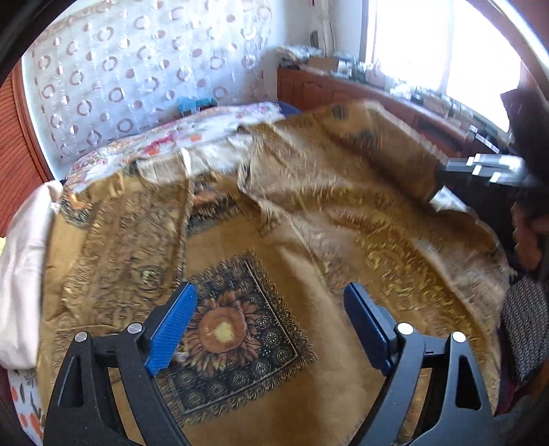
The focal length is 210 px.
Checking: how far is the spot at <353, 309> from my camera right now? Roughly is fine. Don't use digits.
Nine centimetres

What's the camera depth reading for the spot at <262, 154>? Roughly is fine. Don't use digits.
Twenty-six centimetres

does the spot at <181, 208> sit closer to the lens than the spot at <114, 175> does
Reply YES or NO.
YES

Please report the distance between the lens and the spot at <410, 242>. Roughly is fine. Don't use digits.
Seventeen centimetres

